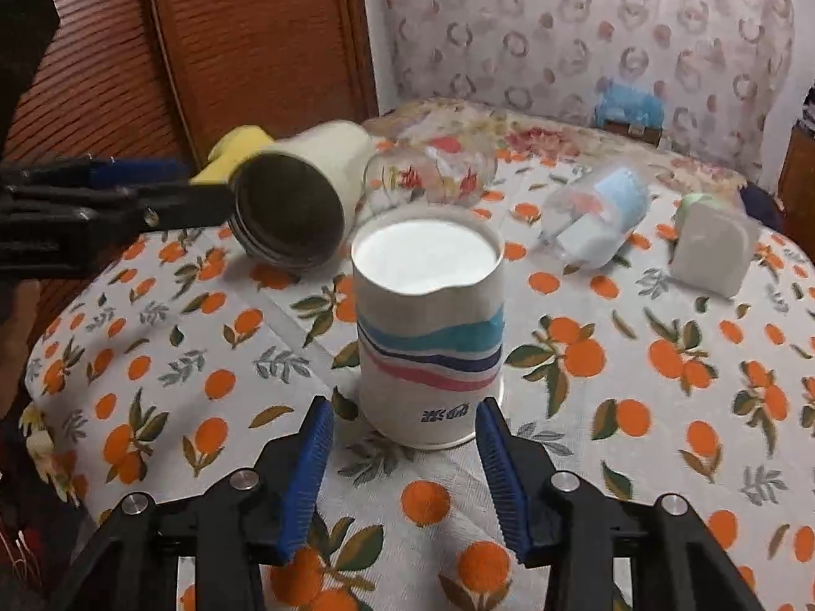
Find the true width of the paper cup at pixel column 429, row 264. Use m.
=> 0.051
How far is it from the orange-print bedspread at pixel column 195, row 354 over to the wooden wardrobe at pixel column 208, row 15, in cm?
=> 92.9
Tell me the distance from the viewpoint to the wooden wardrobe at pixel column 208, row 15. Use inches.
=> 24.5
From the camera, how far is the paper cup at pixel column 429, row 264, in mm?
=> 122
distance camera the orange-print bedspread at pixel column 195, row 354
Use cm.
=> 21.8
